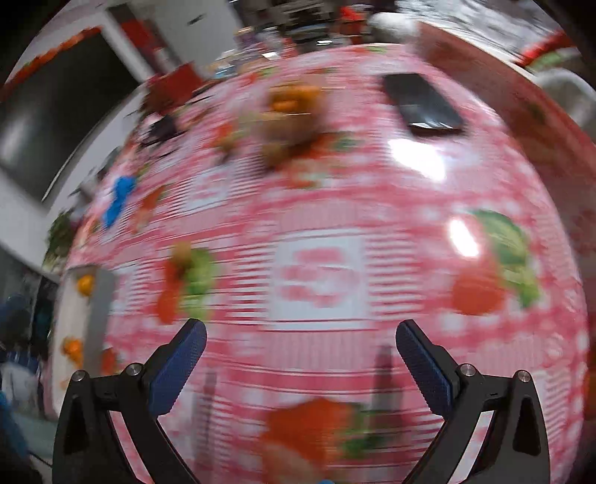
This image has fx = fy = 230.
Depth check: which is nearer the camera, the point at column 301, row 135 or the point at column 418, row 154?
the point at column 418, row 154

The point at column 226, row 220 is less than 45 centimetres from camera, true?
yes

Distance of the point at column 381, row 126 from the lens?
20.5 centimetres

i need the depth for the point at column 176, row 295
18.9 centimetres

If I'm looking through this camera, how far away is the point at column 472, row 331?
10.6 centimetres

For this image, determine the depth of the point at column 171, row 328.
17.5 centimetres

